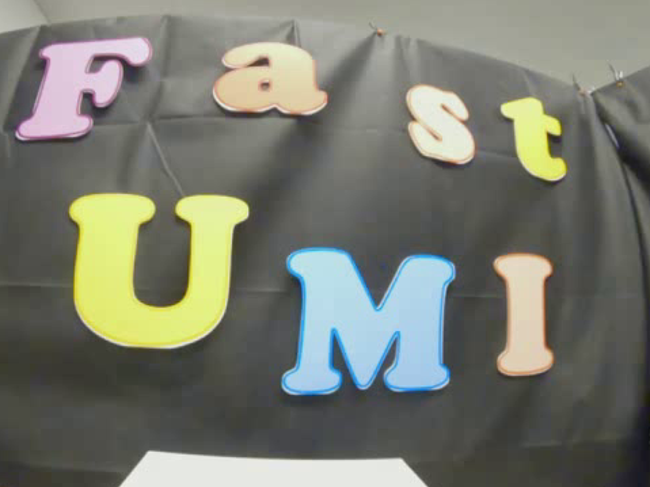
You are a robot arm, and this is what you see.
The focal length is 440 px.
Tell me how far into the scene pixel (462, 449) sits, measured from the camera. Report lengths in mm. Depth: 833 millimeters.
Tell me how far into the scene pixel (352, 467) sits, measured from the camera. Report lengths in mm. Depth: 572 millimeters.
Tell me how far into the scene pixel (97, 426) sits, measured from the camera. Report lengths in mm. Depth: 649 millimeters.
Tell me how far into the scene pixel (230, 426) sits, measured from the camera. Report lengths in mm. Depth: 727 millimeters.
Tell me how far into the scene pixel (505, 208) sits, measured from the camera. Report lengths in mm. Depth: 1009 millimeters.
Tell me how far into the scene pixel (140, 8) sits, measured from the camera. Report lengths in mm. Depth: 1762 millimeters.
